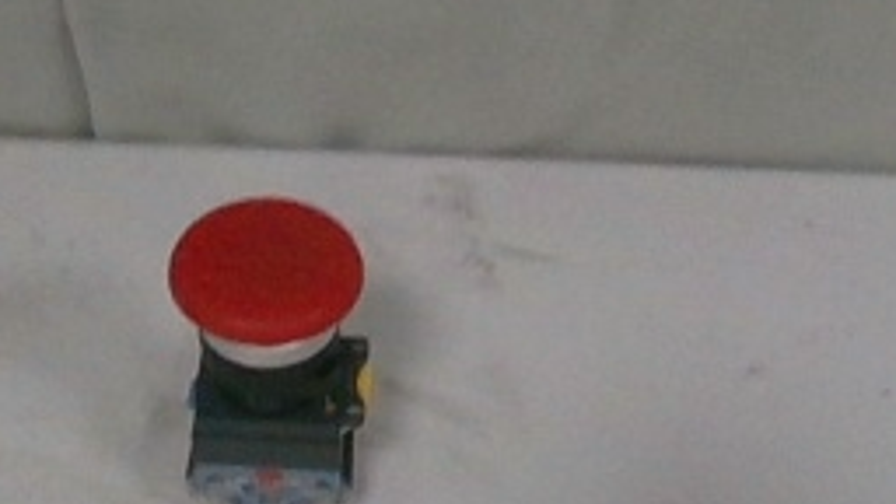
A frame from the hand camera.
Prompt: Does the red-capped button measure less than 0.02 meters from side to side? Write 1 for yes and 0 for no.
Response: 0

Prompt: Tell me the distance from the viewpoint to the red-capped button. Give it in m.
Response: 0.273 meters

